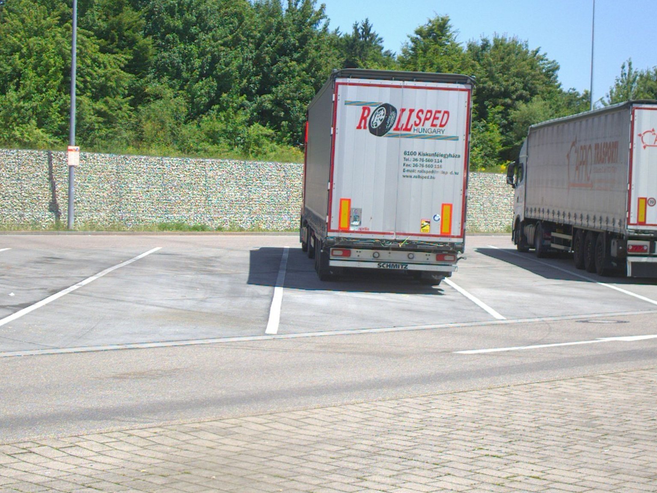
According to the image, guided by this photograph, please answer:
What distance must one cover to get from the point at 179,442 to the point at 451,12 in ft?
207

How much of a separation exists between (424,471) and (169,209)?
4372 centimetres

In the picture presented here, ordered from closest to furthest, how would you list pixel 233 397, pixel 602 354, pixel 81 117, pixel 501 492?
pixel 501 492 → pixel 233 397 → pixel 602 354 → pixel 81 117

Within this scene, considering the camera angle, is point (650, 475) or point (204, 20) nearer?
point (650, 475)

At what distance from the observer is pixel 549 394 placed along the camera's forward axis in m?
11.6

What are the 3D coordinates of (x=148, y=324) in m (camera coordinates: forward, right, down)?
(19.43, -2.39, 1.03)

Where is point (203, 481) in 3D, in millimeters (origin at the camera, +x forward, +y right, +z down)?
(7646, -650, 1217)

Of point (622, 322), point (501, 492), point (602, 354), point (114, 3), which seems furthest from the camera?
point (114, 3)

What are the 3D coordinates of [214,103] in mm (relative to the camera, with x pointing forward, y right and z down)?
(56754, -4406, -5487)

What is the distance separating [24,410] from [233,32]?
48.1m

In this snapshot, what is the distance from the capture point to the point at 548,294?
28.0 m

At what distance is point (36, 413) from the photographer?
1082 cm

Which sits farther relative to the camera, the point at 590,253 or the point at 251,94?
the point at 251,94

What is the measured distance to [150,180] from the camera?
167 ft

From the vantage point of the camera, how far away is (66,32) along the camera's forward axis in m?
52.2

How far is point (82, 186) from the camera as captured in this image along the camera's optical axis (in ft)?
160

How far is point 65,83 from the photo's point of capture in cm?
5096

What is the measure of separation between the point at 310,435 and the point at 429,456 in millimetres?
949

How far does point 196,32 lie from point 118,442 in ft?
163

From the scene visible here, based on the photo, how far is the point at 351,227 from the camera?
26.8 m

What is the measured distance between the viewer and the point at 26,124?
165 feet

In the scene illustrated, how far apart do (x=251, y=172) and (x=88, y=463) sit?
46.5m

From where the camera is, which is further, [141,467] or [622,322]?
[622,322]
